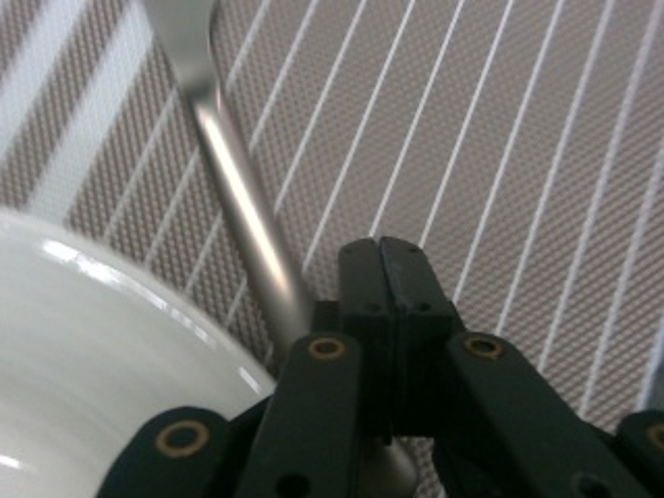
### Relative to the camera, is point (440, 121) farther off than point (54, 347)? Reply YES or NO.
YES

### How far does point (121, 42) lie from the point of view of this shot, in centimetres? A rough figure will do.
It's about 12 cm away.

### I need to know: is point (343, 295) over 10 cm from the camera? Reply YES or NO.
NO

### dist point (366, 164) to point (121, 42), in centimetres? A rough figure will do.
8 cm or so.

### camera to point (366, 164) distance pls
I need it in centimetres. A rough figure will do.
Depth: 12 cm.

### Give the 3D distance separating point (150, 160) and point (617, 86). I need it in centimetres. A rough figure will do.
Straight line: 13 cm.

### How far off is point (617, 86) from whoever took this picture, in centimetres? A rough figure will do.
That's 12 cm.

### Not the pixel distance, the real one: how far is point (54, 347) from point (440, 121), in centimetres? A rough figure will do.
Roughly 10 cm in a straight line.

